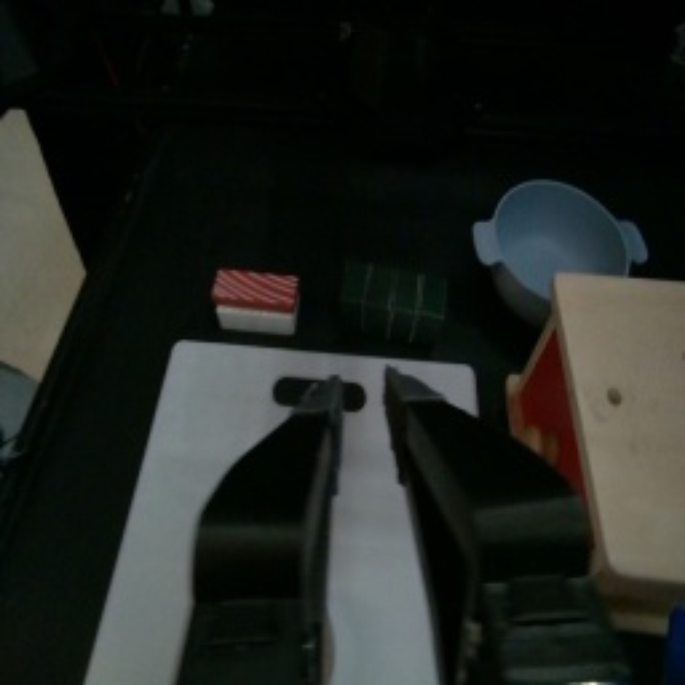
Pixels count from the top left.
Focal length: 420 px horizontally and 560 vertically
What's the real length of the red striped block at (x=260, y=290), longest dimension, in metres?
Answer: 0.075m
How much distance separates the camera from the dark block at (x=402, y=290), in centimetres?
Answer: 36.5cm
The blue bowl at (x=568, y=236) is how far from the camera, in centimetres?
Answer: 40.1cm
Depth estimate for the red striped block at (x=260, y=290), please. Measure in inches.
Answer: 14.7in
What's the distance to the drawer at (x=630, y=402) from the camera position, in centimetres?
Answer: 23.7cm
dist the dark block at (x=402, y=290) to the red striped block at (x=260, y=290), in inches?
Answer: 4.9in
